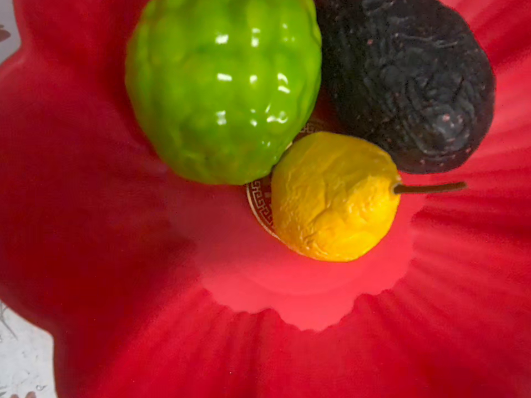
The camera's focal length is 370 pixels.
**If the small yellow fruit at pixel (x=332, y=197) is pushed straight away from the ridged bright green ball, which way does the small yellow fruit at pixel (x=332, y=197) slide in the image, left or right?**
right

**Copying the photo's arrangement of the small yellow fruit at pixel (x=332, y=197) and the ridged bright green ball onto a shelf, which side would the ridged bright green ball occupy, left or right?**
left

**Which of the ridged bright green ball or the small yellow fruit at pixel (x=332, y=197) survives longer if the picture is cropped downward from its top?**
the small yellow fruit

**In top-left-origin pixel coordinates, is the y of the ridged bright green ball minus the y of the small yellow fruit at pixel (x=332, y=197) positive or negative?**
negative

